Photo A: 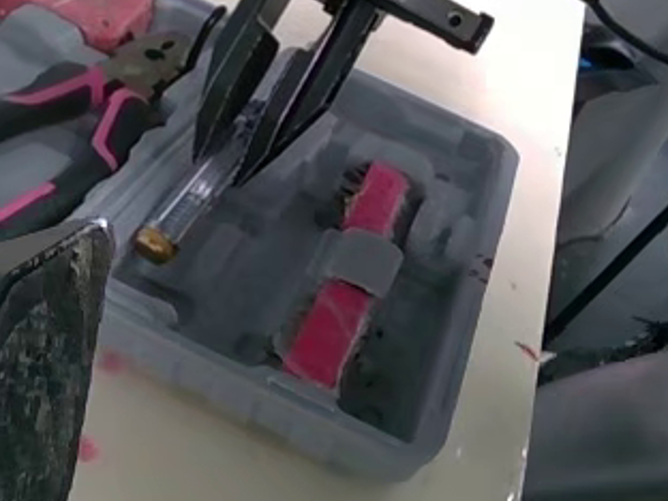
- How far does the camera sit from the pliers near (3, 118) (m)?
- I'd say 0.265 m.
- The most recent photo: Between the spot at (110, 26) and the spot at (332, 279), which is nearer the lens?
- The spot at (332, 279) is nearer the lens.
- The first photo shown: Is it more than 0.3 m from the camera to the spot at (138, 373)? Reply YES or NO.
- NO
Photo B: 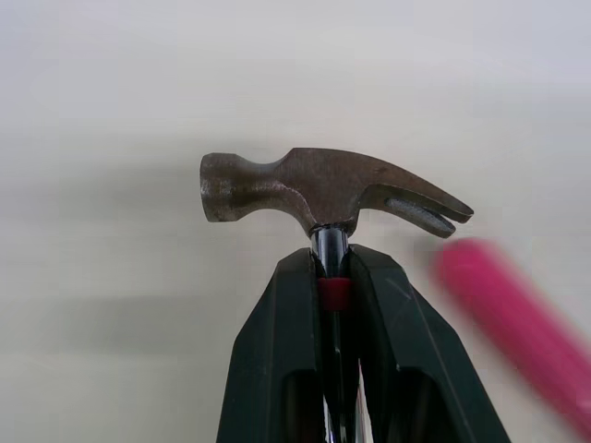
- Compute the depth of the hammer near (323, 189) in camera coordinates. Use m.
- Roughly 0.097 m.
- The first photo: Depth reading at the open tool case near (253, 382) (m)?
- The open tool case near (253, 382) sits about 0.222 m away.
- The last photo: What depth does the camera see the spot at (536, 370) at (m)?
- The camera is 0.115 m from the spot at (536, 370).
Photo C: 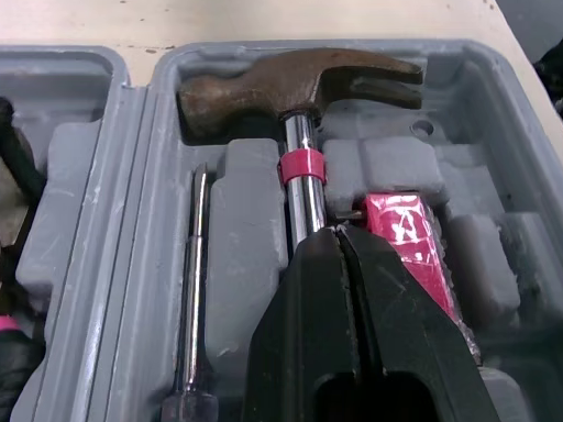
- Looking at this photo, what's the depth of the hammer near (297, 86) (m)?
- 0.130 m.
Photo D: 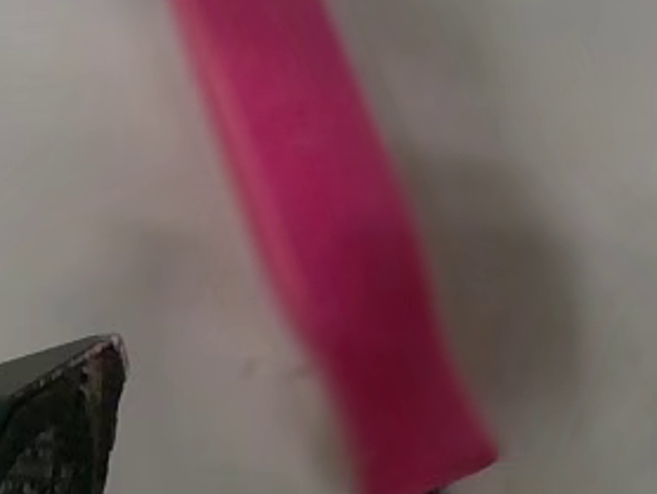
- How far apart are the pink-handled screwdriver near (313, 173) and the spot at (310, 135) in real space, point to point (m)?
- It's about 0.005 m.
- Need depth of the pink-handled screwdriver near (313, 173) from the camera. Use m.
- It's about 0.114 m away.
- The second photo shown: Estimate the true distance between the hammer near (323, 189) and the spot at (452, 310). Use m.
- Best guess: 0.068 m.
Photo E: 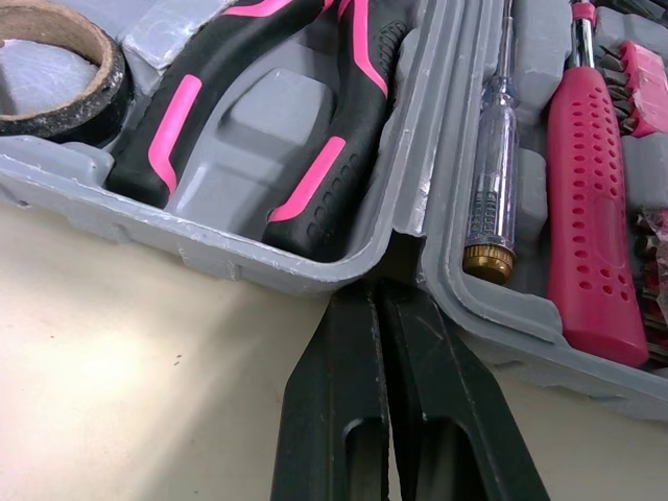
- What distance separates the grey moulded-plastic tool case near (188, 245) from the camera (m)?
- Maybe 0.079 m.
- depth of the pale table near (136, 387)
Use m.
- Close to 0.087 m.
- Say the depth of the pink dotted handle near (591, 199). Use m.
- About 0.102 m.
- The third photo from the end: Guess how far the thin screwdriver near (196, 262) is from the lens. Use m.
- Depth: 0.104 m.
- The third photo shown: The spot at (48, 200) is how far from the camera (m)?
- The depth is 0.109 m.
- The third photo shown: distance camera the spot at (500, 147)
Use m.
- 0.125 m from the camera.
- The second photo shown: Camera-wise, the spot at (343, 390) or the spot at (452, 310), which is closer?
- The spot at (343, 390), it seems.
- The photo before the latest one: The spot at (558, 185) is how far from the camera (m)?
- Close to 0.125 m.
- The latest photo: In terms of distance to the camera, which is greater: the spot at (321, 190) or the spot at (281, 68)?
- The spot at (281, 68) is more distant.
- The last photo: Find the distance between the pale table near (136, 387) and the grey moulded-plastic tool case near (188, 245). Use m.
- Around 0.034 m.
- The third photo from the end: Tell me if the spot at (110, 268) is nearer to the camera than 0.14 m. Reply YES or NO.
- YES
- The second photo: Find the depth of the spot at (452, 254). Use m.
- 0.131 m.
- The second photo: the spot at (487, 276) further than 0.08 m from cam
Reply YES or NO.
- YES
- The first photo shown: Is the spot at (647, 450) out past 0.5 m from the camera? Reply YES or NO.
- NO
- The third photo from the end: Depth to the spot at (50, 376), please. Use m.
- The spot at (50, 376) sits about 0.086 m away.
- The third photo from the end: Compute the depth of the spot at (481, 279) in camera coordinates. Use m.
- Maybe 0.101 m.
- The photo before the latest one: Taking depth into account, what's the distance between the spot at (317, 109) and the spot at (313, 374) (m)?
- Looks like 0.033 m.
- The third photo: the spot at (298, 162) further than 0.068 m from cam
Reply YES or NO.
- YES
